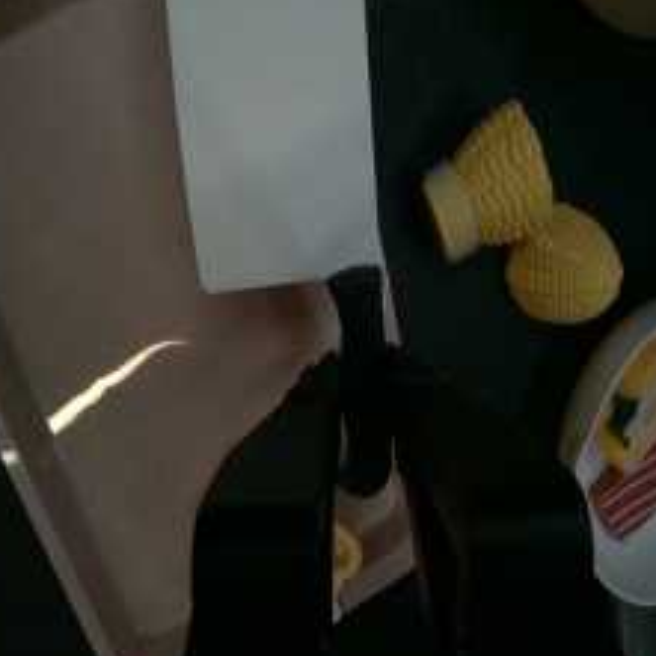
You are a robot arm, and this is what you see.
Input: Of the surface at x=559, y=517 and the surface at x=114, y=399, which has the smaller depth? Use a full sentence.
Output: Of the surface at x=114, y=399 and the surface at x=559, y=517, the one nearer the lens is the surface at x=559, y=517.
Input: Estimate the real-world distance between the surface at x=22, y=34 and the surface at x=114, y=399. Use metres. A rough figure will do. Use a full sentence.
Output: The surface at x=114, y=399 lies at a distance from the surface at x=22, y=34 of about 0.09 m.
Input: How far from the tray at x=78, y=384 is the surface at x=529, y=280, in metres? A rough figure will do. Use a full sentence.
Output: A string stretched from the surface at x=529, y=280 to the tray at x=78, y=384 would measure 0.17 m.
